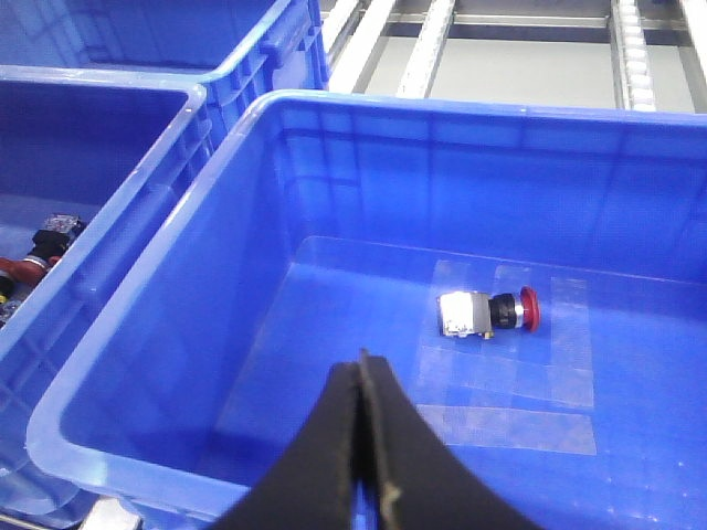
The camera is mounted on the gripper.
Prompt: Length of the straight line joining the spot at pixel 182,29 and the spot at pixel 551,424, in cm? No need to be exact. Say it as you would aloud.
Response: Seventy-one centimetres

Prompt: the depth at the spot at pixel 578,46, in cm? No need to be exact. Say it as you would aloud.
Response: Ninety-four centimetres

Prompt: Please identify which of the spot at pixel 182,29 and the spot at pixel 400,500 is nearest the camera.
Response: The spot at pixel 400,500

